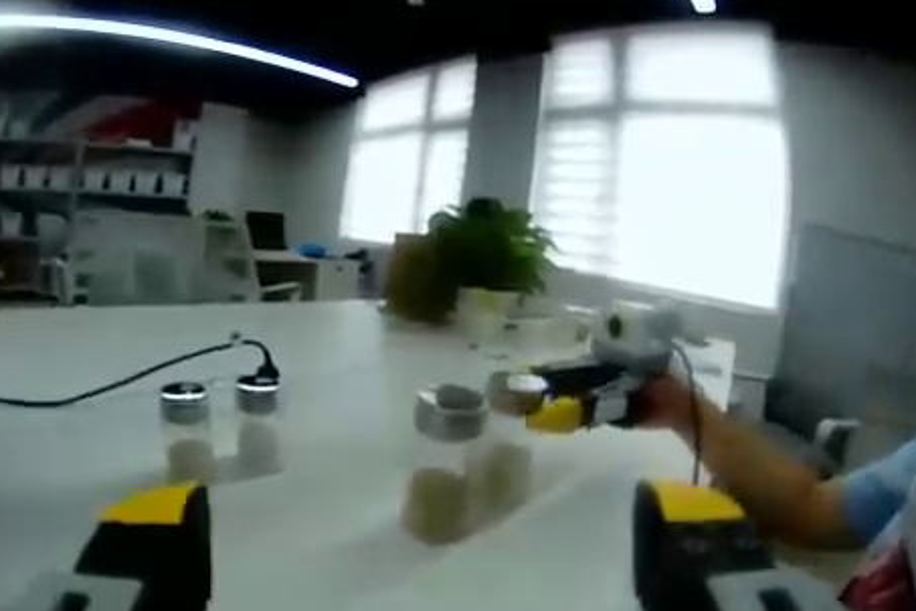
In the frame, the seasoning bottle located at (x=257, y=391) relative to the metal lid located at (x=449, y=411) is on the left.
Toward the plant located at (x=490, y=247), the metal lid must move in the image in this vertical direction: up.
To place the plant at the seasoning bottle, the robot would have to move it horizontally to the left in the image.
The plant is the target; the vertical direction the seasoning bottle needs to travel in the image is up.
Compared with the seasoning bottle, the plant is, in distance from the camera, farther.
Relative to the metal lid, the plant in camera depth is farther.
